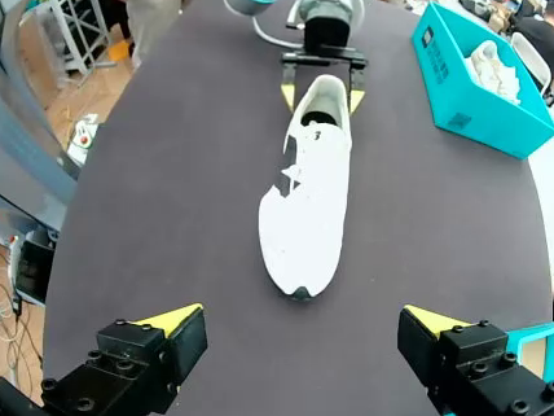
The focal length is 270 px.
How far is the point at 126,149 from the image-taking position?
1.340 feet

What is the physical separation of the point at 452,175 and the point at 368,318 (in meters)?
0.310

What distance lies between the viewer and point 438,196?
41.2 centimetres

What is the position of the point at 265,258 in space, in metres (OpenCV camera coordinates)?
(-0.014, 0.061, 0.329)

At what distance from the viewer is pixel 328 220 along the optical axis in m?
0.313

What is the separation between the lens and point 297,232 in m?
0.309

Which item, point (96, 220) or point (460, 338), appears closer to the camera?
point (460, 338)

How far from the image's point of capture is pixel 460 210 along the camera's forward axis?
404 mm

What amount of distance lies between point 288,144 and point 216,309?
233 mm

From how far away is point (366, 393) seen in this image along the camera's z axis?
293 mm

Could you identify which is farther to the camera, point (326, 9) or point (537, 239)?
point (537, 239)

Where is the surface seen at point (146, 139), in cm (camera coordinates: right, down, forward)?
(-22.4, -11.6, 41.8)

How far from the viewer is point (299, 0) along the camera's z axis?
37.5 cm

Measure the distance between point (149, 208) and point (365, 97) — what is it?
43.3cm

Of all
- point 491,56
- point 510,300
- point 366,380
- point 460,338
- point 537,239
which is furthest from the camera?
point 491,56

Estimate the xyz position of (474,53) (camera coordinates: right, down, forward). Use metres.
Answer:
(0.533, -0.437, 0.517)

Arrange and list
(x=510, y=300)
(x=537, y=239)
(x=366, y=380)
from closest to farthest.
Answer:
(x=366, y=380) → (x=510, y=300) → (x=537, y=239)

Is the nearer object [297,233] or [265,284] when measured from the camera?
[297,233]

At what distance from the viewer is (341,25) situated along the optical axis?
0.321m

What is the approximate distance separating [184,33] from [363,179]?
0.544 metres

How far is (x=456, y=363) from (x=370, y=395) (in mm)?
325

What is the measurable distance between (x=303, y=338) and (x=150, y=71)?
1.866 feet

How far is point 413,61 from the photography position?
556mm
